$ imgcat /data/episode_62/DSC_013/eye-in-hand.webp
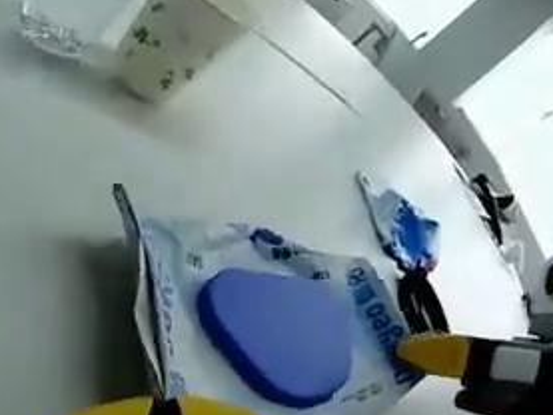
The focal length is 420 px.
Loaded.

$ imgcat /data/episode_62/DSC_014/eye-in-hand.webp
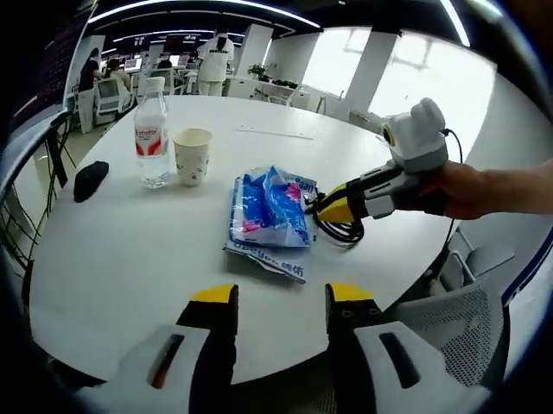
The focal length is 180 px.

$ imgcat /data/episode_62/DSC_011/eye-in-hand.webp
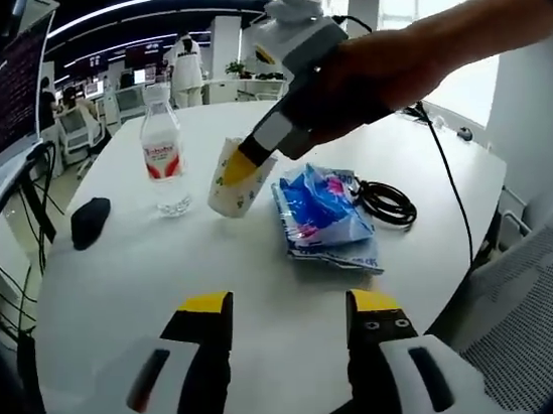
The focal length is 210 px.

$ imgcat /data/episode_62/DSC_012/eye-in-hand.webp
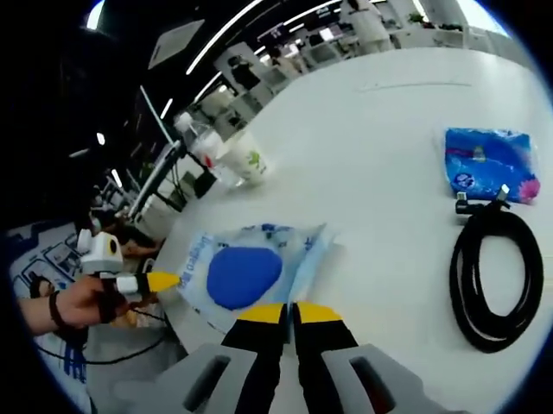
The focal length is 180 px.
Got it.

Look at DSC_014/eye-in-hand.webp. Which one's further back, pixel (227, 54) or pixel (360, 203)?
Pixel (227, 54).
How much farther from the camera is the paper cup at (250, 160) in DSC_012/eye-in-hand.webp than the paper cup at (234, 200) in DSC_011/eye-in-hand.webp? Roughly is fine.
43mm.
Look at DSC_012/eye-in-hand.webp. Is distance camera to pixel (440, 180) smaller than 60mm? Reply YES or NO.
NO.
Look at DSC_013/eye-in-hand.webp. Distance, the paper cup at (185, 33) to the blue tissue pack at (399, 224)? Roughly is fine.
333mm.
